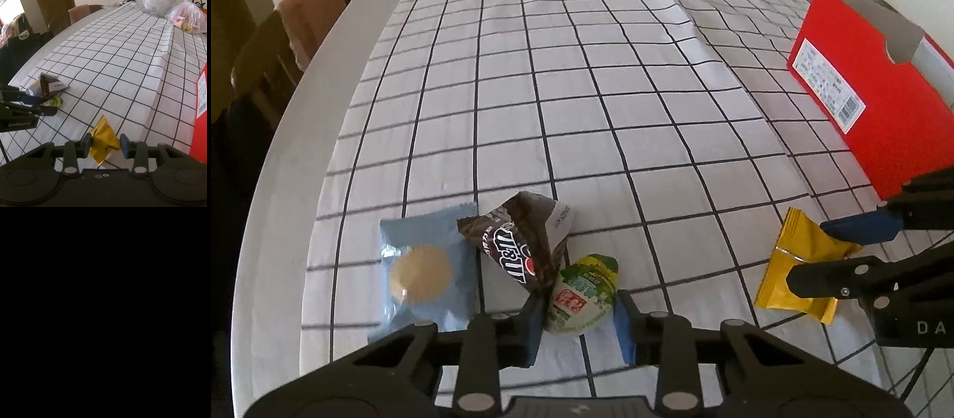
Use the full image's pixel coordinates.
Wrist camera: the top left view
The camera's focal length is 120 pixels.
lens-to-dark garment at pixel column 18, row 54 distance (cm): 53
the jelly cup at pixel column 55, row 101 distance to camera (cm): 22
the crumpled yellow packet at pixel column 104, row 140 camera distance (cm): 13
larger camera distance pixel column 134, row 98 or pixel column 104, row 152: pixel column 134, row 98
